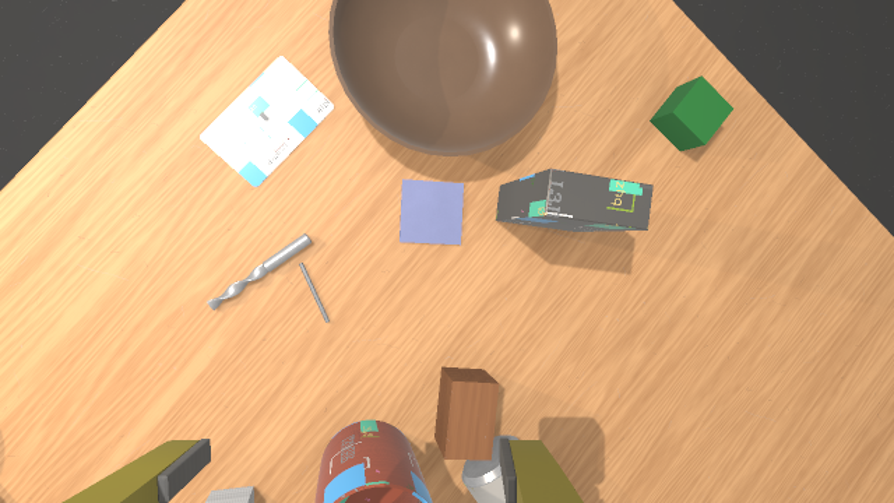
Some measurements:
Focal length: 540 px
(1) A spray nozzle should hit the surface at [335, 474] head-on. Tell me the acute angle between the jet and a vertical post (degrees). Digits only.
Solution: 89
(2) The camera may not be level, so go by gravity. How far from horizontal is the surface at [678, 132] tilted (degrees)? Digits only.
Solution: 90
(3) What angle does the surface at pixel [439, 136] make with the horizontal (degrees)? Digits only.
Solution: 46
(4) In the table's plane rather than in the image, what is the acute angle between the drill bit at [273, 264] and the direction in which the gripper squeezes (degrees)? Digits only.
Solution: 35
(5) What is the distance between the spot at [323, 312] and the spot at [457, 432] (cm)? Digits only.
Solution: 13
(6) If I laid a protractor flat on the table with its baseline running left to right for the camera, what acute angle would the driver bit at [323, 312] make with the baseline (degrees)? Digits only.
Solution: 66
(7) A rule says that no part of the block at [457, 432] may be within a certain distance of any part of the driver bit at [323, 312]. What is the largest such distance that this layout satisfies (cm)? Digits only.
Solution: 10
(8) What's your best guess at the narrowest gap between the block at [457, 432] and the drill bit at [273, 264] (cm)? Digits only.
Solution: 14
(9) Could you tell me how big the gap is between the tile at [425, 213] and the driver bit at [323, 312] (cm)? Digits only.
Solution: 7
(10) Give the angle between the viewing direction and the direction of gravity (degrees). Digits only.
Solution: 11
